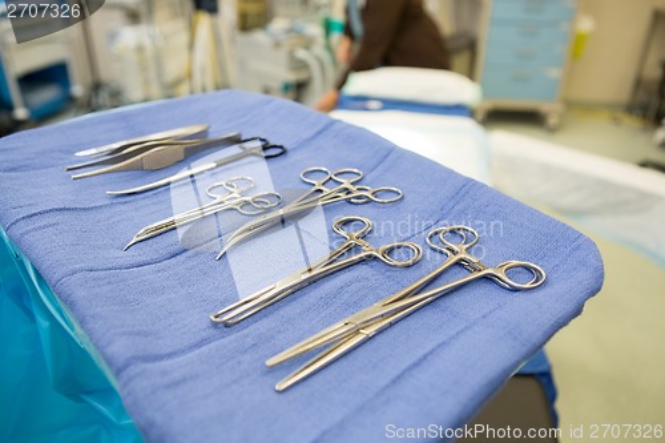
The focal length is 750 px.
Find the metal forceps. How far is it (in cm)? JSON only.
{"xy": [404, 303], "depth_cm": 44.8}
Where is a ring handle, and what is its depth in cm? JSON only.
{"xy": [514, 284], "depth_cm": 46.1}
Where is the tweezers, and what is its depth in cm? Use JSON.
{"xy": [154, 154], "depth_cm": 60.7}
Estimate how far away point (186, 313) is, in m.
0.45
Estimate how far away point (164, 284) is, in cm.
47.5
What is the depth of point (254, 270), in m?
0.49
